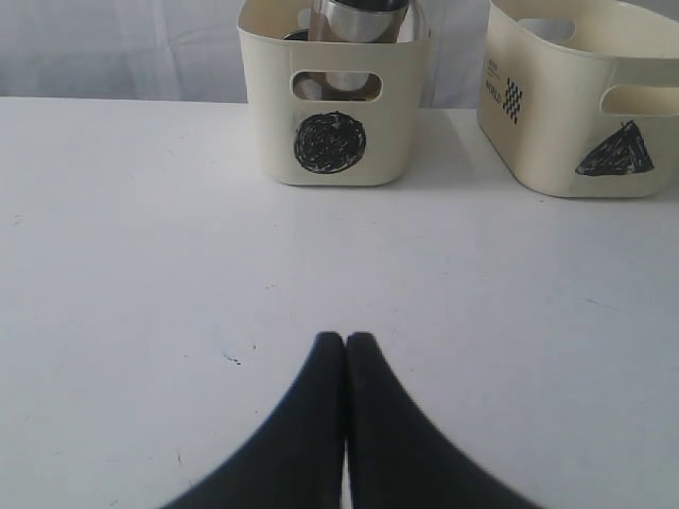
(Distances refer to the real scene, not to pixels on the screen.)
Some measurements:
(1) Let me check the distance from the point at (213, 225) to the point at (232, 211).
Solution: about 27 millimeters
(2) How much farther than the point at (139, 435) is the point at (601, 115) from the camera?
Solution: about 163 millimeters
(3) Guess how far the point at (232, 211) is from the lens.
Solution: about 477 millimeters
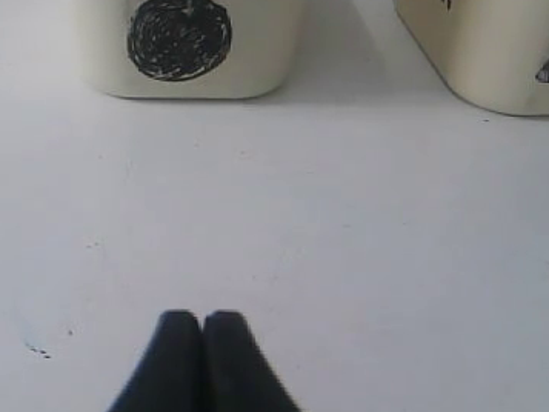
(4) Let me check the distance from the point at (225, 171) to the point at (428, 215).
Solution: about 118 millimeters
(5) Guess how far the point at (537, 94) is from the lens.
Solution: about 515 millimeters
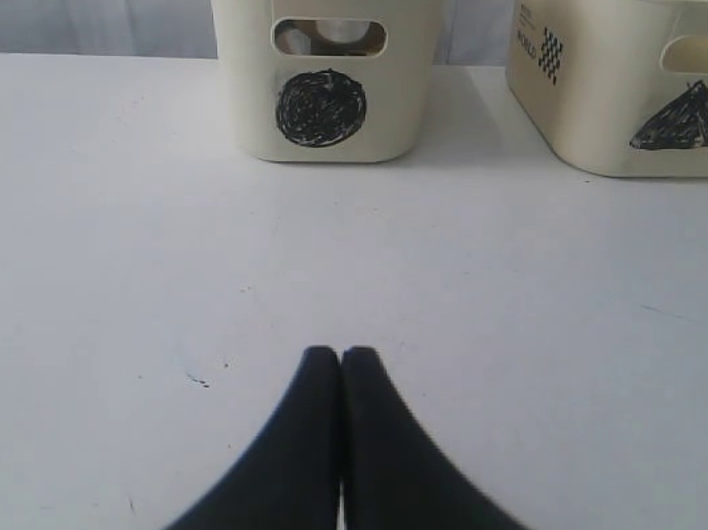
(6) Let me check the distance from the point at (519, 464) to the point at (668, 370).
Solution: about 113 millimeters
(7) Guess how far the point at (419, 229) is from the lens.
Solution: about 452 millimeters
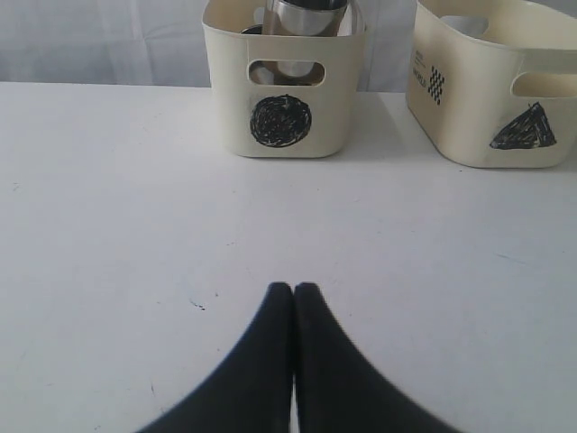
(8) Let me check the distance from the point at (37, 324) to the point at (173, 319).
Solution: about 93 millimeters
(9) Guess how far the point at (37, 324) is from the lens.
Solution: about 312 millimeters
